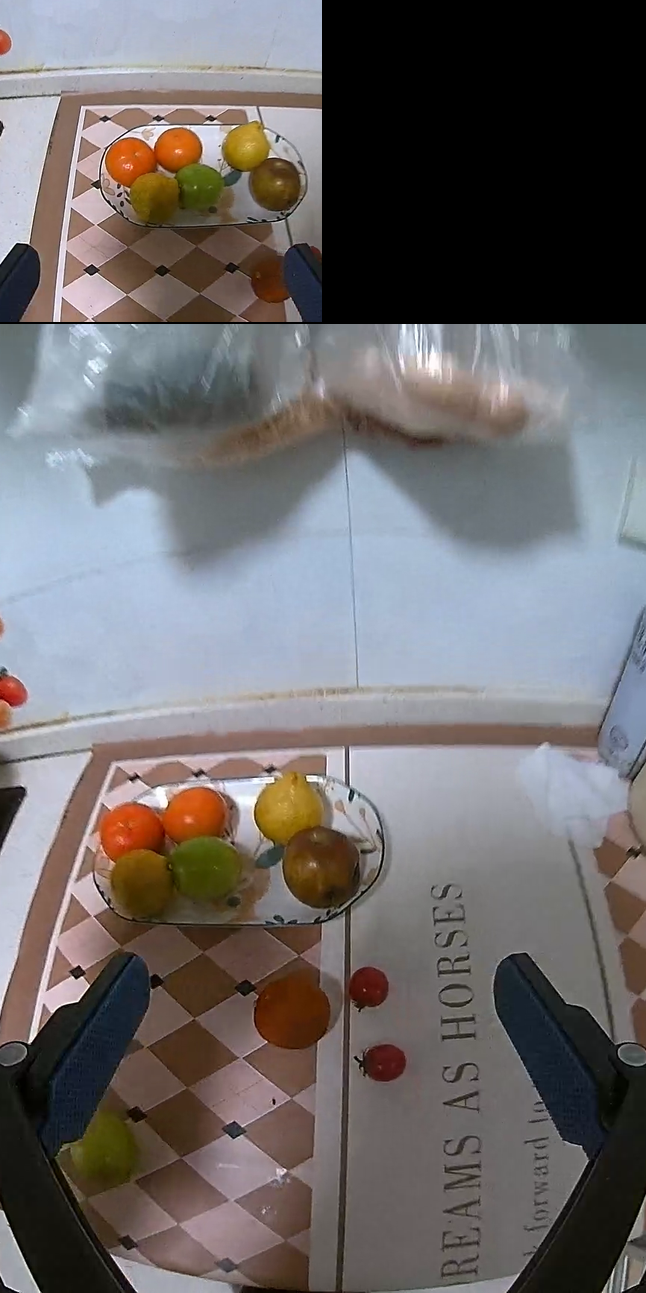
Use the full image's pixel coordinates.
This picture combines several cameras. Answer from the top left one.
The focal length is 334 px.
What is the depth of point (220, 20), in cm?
45.4
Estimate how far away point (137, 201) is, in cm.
36.4
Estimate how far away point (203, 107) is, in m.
0.530
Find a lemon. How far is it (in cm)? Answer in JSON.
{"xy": [246, 145], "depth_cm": 40.7}
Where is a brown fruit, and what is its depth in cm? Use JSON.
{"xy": [276, 183], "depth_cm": 37.2}
